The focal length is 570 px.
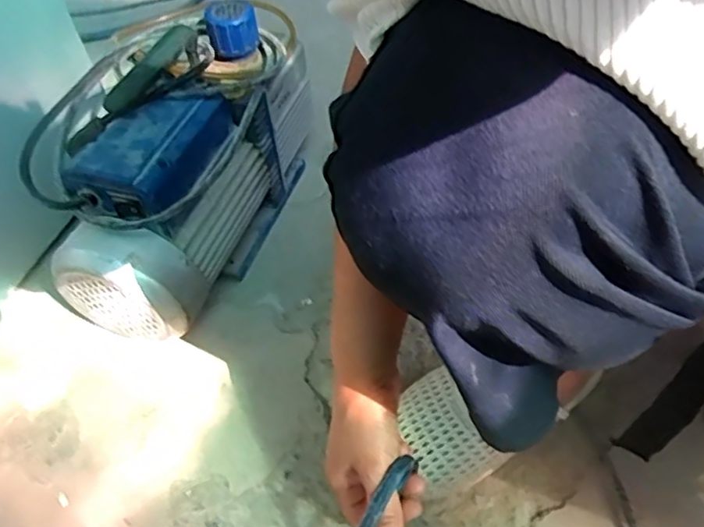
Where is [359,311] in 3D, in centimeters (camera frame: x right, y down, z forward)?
(0.6, 3.4, 40.6)

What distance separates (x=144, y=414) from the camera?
577mm

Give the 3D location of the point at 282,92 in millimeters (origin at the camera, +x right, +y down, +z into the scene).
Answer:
(-83, -206, 691)

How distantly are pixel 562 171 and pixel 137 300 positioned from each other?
1.563 feet

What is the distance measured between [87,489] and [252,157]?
0.37 meters

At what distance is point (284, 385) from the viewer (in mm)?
591

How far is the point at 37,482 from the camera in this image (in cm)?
53.4

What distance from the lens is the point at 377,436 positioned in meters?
0.39

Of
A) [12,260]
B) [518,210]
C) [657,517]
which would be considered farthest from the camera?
[12,260]

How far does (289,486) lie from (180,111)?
14.56 inches

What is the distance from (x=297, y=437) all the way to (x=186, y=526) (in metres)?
0.12

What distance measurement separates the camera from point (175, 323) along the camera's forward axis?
1.857ft

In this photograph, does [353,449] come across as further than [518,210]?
Yes

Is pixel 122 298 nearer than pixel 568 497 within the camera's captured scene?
No

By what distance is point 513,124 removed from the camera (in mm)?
150

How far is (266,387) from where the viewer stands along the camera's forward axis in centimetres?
59.0

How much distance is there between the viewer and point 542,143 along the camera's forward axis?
0.15 meters

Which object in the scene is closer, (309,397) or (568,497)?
(568,497)

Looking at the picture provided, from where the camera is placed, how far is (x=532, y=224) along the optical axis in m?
0.16

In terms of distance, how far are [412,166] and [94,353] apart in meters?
0.56

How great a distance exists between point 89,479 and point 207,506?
0.371ft

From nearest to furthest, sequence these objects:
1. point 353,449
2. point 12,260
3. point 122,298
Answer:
point 353,449 → point 122,298 → point 12,260

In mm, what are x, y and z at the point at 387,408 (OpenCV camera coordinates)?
(25, 100, 394)
